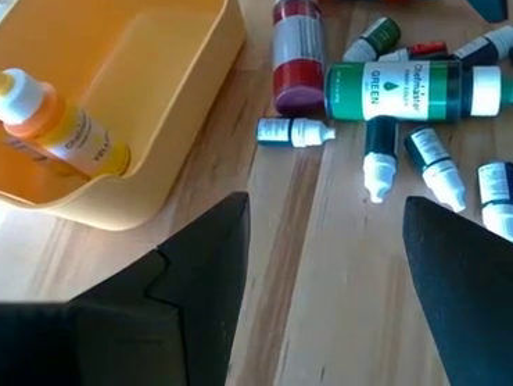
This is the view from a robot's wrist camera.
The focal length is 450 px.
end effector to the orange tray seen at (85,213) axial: 12 cm.
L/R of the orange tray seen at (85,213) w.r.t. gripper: Left.
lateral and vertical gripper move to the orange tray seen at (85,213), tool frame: Left: 12 cm, down: 7 cm.
